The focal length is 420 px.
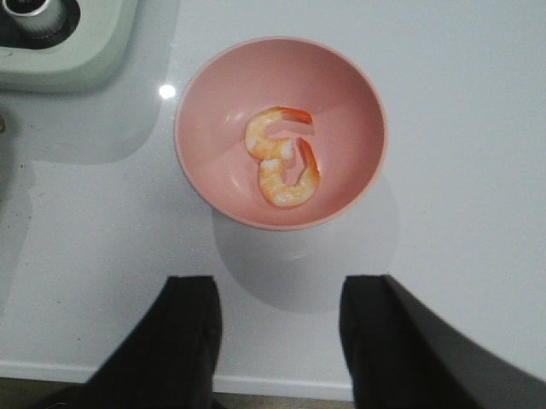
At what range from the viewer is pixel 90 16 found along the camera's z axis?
289 mm

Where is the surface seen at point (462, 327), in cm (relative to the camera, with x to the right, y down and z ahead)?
(13.2, 9.1, 29.1)

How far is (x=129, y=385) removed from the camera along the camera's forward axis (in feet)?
0.242

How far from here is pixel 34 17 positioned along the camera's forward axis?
0.882ft

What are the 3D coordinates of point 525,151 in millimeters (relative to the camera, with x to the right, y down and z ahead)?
(201, -34, 334)

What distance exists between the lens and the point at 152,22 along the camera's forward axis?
14.19 inches

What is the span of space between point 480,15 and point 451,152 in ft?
0.452

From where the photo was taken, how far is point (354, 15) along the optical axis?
369 millimetres

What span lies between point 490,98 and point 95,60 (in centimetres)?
30.5

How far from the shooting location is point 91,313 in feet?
0.940

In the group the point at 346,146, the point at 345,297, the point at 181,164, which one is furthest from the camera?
the point at 346,146

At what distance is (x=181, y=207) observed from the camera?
311 mm

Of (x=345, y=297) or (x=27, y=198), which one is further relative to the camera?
(x=27, y=198)

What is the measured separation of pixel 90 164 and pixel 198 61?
0.396ft

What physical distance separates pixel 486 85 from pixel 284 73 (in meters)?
0.175

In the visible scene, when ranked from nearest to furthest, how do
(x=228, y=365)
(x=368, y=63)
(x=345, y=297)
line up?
(x=345, y=297) < (x=228, y=365) < (x=368, y=63)

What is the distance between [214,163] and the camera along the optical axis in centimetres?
29.8

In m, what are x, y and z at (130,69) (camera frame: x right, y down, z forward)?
(-0.115, -0.102, 0.346)

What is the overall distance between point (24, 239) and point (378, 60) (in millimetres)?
307

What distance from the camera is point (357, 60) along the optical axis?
13.99 inches

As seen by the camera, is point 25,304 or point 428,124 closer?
point 25,304

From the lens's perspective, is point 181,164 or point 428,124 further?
point 428,124

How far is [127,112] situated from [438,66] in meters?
0.259
